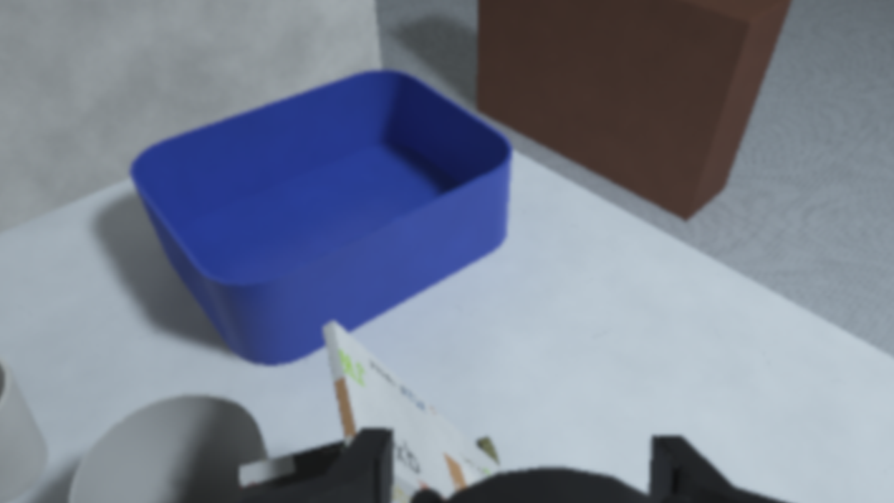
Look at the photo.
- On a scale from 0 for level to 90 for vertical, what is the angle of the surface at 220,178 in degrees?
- 90 deg
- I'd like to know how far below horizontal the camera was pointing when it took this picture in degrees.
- 43 deg
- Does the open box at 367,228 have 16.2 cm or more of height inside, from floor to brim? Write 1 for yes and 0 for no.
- 0
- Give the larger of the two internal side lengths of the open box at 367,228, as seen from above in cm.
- 27.1 cm
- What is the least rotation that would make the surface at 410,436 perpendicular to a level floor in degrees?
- 26 deg
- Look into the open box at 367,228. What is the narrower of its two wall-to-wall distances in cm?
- 20.9 cm
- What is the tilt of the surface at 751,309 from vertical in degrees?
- 90 deg
